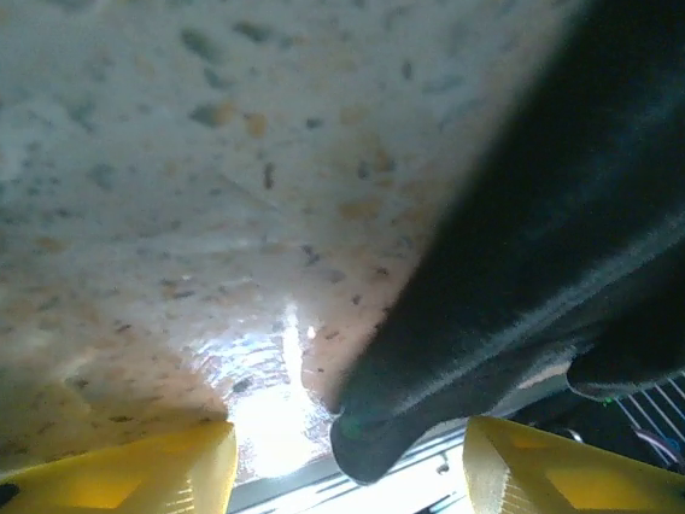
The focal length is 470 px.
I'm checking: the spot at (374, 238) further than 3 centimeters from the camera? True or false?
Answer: True
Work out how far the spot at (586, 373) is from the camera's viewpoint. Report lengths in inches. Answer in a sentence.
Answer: Seen from the camera, the spot at (586, 373) lies at a depth of 5.8 inches.
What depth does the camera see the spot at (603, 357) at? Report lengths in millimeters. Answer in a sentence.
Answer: The camera sees the spot at (603, 357) at a depth of 144 millimeters.
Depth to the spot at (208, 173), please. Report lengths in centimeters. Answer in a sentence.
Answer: The camera sees the spot at (208, 173) at a depth of 4.0 centimeters.
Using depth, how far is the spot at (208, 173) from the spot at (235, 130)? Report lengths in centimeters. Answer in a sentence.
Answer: The 3D distance between the spot at (208, 173) and the spot at (235, 130) comes to 0.5 centimeters.
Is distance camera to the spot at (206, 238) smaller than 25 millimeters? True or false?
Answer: False
